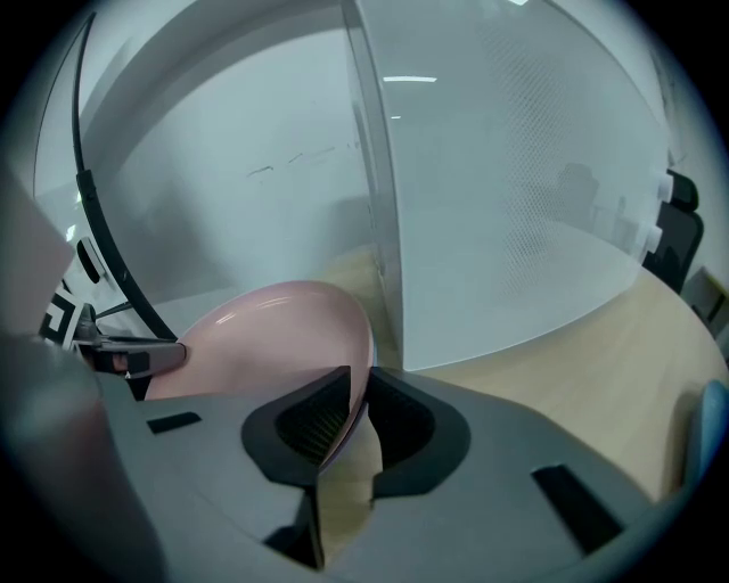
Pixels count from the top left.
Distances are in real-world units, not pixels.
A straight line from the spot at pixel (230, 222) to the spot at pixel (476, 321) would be 24 in long.
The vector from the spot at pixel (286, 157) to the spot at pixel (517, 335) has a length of 21 in.
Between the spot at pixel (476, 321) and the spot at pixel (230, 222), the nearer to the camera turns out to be the spot at pixel (476, 321).
